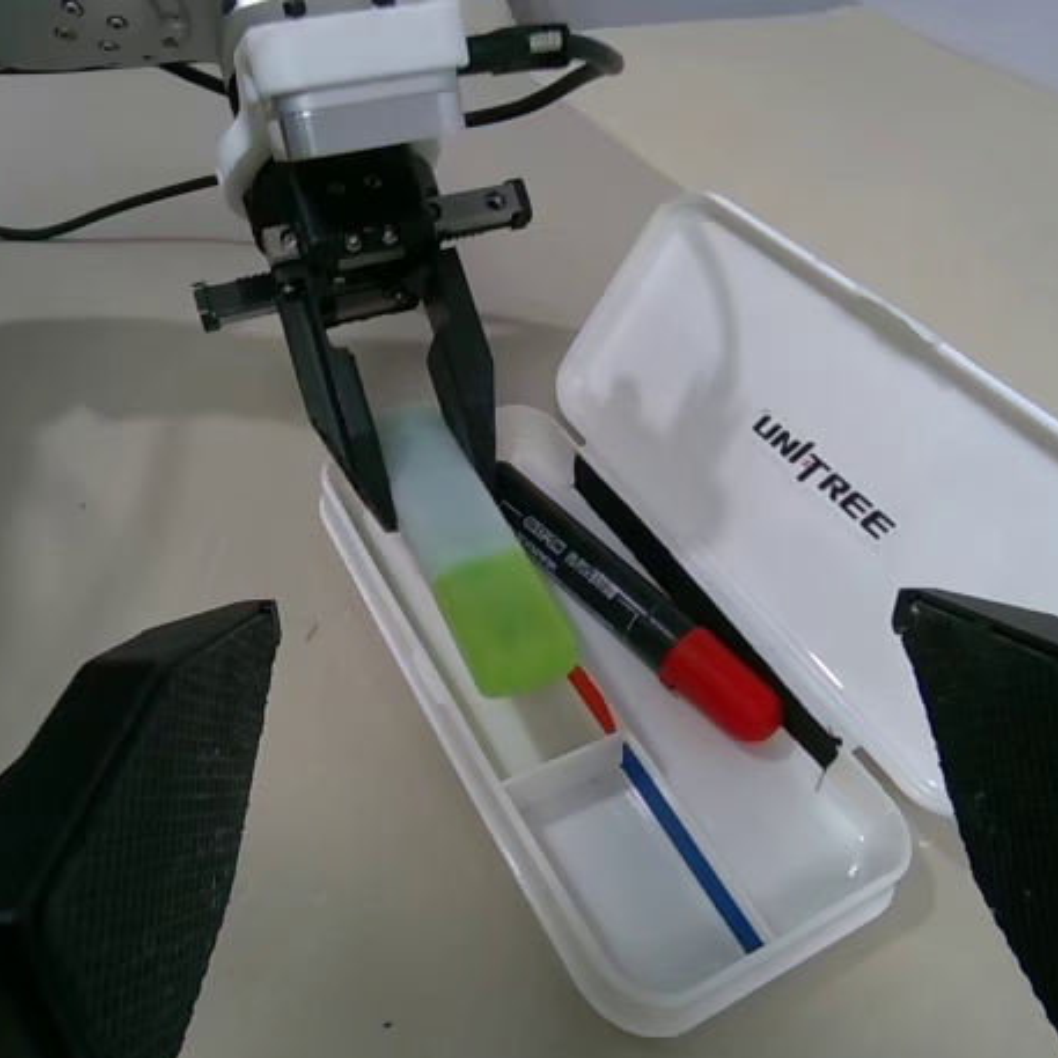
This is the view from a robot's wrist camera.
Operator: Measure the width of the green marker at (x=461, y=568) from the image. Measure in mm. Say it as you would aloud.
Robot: Twenty-six millimetres.
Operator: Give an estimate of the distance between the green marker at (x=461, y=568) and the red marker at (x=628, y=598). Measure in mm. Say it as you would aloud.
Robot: Fifty-seven millimetres.
